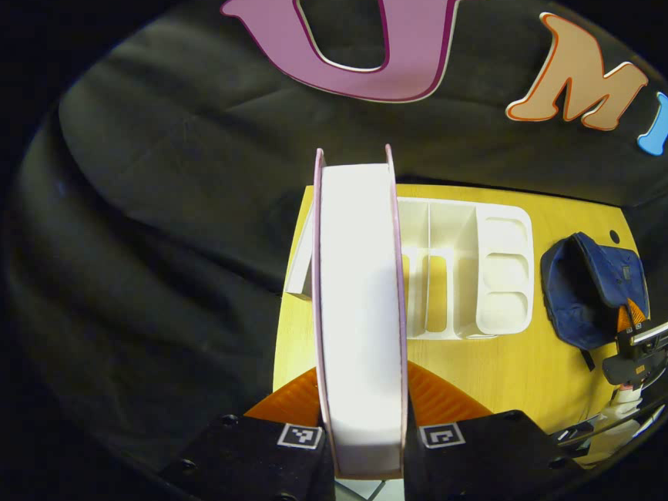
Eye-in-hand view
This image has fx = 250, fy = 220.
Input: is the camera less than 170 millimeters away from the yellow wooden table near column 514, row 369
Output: no
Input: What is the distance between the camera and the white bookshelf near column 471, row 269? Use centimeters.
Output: Its depth is about 37.0 centimeters.
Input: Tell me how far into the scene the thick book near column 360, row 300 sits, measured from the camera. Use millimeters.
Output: That's 103 millimeters.
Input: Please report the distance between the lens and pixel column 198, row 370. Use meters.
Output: Estimated at 0.563 meters.
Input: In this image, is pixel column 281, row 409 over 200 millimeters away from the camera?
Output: no
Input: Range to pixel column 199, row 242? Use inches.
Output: Roughly 22.1 inches.
